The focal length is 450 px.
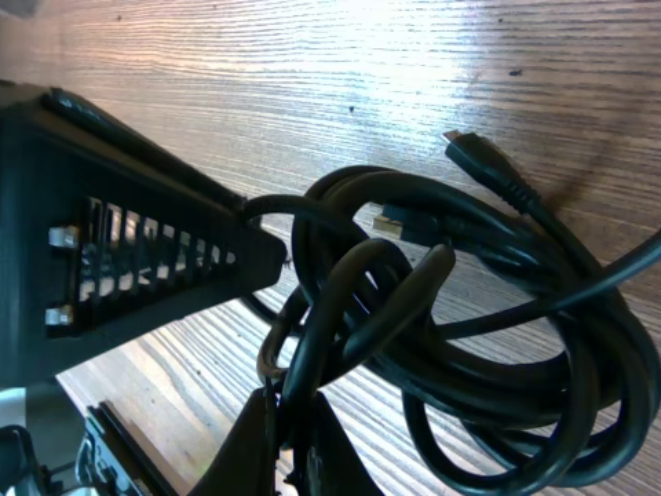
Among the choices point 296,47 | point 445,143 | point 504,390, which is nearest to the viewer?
point 504,390

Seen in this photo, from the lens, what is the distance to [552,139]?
0.561 ft

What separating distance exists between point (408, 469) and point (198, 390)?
18.6 cm

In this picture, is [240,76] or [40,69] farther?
[40,69]

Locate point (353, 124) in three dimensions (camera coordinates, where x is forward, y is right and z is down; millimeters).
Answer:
(226, 11, -62)

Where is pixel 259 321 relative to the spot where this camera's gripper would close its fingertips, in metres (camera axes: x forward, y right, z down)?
(0.194, -0.038, 0.013)

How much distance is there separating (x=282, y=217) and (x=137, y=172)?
0.16 metres

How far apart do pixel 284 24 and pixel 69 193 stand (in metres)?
0.20

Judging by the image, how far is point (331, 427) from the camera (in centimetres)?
7.4

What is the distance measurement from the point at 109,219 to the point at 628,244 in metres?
0.16

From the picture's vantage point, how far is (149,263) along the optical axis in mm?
109

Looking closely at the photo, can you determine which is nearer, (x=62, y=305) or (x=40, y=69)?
(x=62, y=305)

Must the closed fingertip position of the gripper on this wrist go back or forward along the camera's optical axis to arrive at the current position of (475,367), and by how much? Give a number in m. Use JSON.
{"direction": "forward", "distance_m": 0.036}

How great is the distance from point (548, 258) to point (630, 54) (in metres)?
0.07

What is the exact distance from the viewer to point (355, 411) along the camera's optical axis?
242 millimetres

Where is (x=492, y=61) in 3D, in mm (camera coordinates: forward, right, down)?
(181, 63, -74)

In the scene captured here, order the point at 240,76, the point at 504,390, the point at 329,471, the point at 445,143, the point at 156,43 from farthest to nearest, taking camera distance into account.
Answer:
the point at 156,43
the point at 240,76
the point at 445,143
the point at 504,390
the point at 329,471

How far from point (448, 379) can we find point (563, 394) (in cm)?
3.3

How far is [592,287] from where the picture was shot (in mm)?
129

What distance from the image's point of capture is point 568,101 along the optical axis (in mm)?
167

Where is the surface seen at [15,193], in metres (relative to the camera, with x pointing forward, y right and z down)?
(0.084, -0.063, -0.011)

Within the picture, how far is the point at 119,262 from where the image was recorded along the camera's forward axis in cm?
10.3

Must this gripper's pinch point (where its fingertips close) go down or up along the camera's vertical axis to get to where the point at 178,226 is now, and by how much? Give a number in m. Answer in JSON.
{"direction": "up", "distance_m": 0.040}

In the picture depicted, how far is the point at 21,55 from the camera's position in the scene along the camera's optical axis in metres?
0.55

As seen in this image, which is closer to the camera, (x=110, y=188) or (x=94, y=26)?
(x=110, y=188)

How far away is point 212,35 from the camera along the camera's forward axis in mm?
291

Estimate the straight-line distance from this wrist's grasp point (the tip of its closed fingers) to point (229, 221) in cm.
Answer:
5.3
